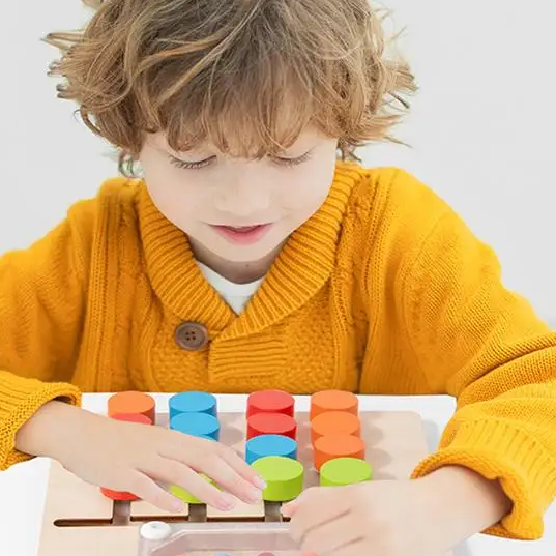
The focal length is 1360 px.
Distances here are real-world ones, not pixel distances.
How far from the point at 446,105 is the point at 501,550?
1342 millimetres

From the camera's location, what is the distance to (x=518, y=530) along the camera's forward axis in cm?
95

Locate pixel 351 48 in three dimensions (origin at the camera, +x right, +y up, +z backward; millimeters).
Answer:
(58, 181, -1080)

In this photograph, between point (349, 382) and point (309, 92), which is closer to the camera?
point (309, 92)

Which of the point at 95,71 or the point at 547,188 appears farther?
the point at 547,188

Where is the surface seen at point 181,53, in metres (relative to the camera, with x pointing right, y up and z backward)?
(-0.07, 0.17, -1.02)

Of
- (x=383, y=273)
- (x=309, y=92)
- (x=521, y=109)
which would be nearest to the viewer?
(x=309, y=92)

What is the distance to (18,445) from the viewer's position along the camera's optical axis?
3.56ft

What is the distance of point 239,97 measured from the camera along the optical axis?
3.33 ft

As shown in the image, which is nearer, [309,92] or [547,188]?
[309,92]

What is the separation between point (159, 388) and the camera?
1356mm

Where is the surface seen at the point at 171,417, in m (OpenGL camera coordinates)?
(-0.09, -0.12, -1.15)

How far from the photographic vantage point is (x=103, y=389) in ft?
4.50

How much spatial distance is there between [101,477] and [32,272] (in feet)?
1.05

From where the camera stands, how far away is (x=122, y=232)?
52.0 inches

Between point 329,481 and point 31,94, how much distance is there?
1462 millimetres

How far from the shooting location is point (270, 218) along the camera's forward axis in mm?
1090

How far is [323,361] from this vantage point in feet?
4.42

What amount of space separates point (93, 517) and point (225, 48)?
369 mm

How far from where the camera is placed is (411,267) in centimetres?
127

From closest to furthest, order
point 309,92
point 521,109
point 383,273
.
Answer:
point 309,92
point 383,273
point 521,109

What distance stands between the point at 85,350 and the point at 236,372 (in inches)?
6.2

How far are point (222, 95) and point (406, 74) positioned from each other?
280 millimetres
